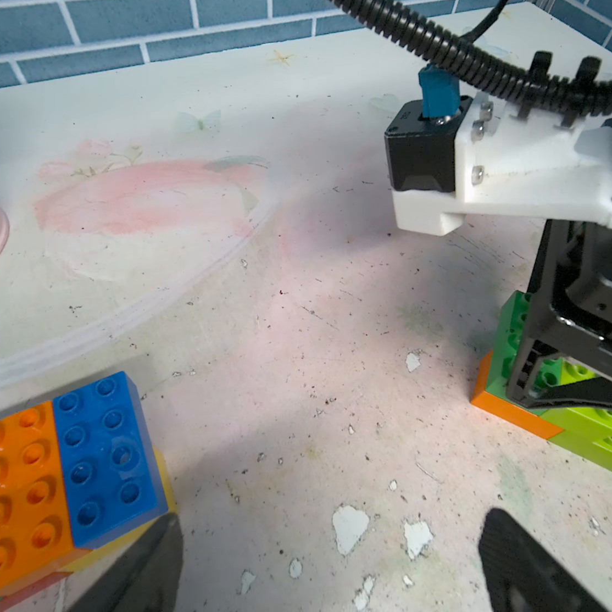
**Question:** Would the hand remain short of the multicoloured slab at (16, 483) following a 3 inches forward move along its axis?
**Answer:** nope

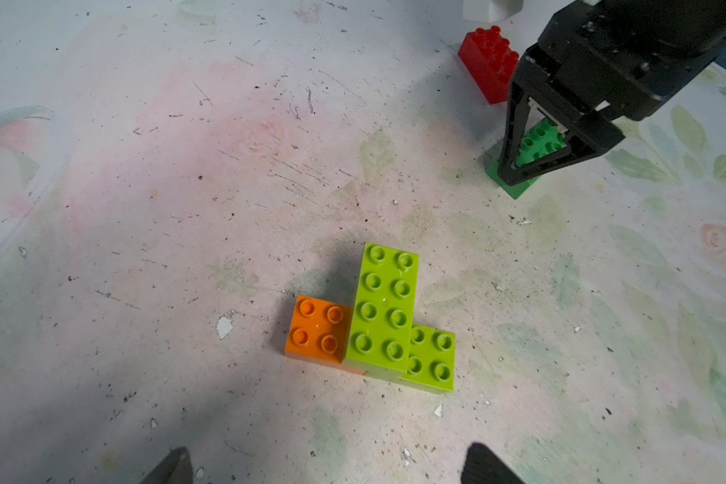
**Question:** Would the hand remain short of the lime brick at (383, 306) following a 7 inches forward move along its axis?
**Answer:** nope

